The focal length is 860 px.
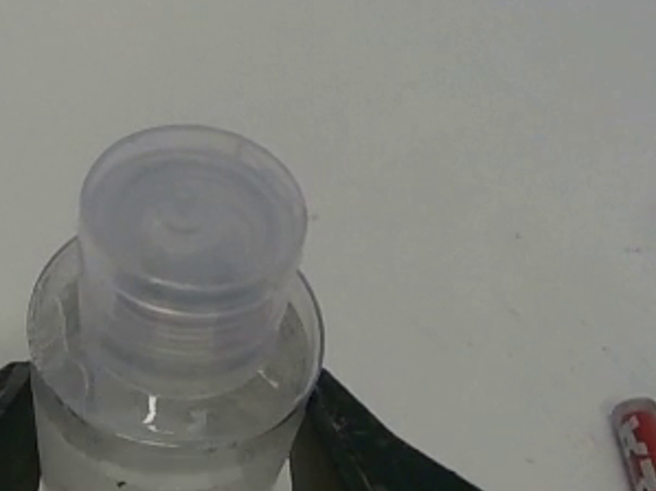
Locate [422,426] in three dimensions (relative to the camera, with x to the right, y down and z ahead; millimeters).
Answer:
(26, 51, 246)

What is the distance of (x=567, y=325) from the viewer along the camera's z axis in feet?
0.948

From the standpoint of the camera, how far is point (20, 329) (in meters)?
0.227

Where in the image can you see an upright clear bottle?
(170,483)

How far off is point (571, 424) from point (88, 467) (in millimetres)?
193

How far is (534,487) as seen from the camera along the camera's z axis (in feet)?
0.800

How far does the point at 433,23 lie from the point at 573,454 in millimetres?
206

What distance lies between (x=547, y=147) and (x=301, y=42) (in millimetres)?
104

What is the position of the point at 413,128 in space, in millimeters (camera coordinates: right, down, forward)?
(31, -44, 335)

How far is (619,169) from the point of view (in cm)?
35.3

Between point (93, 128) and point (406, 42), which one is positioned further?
point (406, 42)

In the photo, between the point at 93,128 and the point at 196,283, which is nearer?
the point at 196,283

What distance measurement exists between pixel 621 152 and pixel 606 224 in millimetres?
46

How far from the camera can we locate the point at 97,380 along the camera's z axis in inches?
3.71

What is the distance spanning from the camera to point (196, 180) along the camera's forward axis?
93mm

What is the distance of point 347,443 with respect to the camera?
0.106m

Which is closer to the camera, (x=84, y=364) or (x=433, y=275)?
(x=84, y=364)

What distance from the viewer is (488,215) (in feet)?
1.026
